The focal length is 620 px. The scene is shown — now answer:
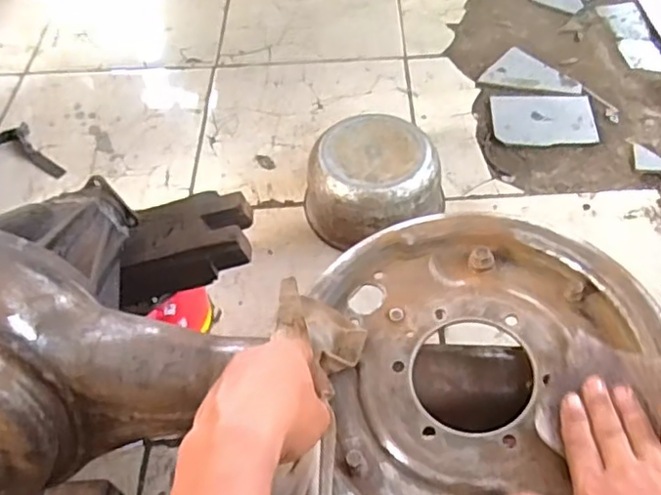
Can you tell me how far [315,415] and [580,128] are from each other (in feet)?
3.026

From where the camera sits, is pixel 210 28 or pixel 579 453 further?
pixel 210 28

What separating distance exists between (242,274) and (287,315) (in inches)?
19.46

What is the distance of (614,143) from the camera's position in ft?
3.569

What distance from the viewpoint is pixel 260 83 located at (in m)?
1.250

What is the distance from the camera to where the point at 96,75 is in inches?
51.49

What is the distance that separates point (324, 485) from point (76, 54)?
1.209 meters

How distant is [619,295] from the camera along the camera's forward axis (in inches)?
18.57

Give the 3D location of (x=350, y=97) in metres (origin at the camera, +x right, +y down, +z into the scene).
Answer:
(0.041, -0.296, 1.209)

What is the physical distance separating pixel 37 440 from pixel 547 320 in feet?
1.353

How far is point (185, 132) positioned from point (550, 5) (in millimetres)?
854

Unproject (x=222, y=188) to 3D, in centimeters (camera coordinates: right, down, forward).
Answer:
(-18.6, -10.3, 108.9)

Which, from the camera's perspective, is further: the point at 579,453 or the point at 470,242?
the point at 470,242

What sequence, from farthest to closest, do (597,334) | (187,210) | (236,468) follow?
1. (187,210)
2. (597,334)
3. (236,468)

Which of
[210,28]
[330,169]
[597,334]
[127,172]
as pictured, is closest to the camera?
[597,334]

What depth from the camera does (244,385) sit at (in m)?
0.370

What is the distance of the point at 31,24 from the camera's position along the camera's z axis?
1.407 meters

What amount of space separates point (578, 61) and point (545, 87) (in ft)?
0.426

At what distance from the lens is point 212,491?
0.306 meters

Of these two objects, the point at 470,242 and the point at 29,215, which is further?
the point at 29,215

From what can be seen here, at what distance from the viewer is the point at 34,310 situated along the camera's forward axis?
1.656ft

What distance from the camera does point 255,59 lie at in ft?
4.267

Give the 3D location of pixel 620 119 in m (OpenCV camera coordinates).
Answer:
(0.543, -0.239, 1.120)
